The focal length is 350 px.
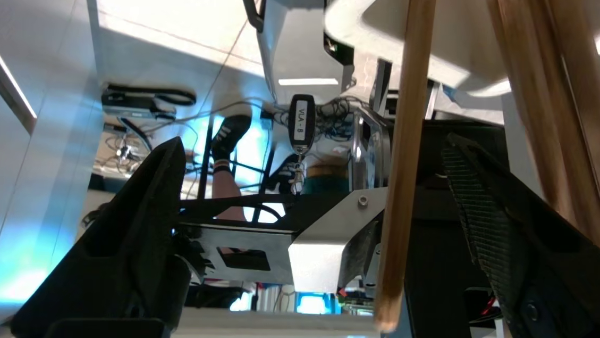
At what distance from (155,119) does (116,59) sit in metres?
0.311

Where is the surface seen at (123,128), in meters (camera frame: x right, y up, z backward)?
(-0.724, 0.167, -1.368)

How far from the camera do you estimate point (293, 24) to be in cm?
51.2

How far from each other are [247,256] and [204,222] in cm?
6.9

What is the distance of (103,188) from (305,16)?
1.876 m

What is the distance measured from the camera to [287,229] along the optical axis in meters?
0.316

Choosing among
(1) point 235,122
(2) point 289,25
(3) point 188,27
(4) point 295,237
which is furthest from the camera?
(1) point 235,122

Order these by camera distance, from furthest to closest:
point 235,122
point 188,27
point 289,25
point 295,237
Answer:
point 235,122 > point 188,27 > point 289,25 > point 295,237

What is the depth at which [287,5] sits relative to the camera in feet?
1.562

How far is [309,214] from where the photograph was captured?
32.5cm

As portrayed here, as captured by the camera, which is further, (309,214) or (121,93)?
(121,93)

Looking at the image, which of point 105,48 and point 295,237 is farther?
point 105,48

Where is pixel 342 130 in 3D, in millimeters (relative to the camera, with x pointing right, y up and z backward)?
(146, 135, -1223)

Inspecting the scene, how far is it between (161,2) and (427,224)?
0.765 m

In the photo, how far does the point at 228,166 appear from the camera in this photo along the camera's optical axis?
126.0 cm

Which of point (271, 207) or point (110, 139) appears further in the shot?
point (110, 139)

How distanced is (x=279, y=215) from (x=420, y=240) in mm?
128

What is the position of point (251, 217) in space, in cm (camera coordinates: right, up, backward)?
(-4.8, -4.7, -33.2)

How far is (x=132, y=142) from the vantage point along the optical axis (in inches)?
58.35

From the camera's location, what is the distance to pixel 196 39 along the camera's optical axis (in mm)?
871

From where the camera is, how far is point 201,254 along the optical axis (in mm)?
370

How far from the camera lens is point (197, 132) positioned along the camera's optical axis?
1.361m

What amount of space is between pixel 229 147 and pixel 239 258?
35.35 inches
